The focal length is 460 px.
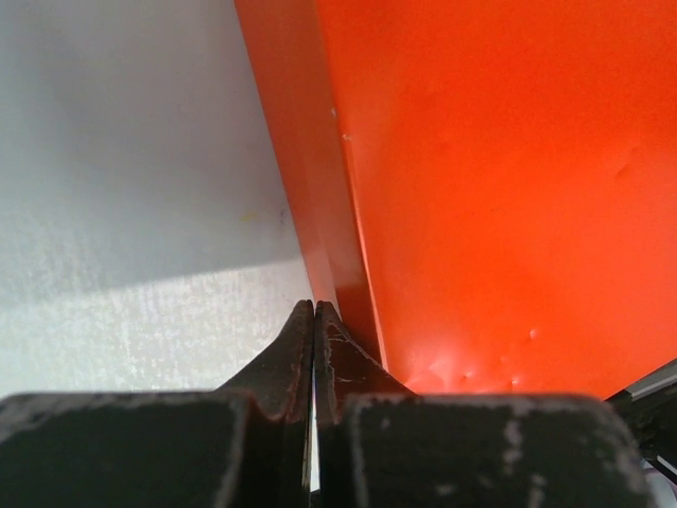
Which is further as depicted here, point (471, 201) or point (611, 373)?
point (611, 373)

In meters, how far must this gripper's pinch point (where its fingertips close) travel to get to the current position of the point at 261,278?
0.026

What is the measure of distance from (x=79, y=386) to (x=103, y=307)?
32 millimetres

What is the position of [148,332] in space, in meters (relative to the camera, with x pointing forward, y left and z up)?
(0.152, 0.065, -0.027)

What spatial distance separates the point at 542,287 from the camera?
0.180m

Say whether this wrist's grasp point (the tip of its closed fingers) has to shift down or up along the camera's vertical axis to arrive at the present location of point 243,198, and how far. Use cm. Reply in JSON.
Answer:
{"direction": "up", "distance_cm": 3.6}

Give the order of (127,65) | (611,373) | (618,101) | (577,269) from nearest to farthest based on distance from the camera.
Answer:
(127,65)
(618,101)
(577,269)
(611,373)

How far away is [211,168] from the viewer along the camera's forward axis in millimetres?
136

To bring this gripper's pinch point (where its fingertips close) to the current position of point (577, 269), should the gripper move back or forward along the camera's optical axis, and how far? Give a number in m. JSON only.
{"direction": "forward", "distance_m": 0.035}

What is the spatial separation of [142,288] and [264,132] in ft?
0.207

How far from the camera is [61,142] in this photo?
4.49 inches

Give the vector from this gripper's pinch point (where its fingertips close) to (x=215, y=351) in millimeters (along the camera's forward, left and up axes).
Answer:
(19, 39, -18)

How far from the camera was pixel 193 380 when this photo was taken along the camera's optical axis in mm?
170

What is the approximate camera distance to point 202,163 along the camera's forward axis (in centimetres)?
13.4

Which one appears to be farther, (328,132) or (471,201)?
(471,201)

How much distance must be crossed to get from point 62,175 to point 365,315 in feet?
0.324

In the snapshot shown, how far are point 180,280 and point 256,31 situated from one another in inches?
3.15

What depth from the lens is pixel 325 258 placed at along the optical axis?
6.00 inches

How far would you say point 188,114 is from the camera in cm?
12.6

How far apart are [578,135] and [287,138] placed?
4.05 inches

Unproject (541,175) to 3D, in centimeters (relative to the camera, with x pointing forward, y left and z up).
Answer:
(16.2, -7.1, 2.8)

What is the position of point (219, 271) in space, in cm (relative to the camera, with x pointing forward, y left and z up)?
(15.4, 4.1, -0.6)

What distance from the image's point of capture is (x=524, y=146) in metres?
0.155

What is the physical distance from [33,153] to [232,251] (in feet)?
0.207

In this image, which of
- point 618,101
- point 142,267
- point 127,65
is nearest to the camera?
point 127,65

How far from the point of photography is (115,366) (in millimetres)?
152

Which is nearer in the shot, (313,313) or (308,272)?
(313,313)
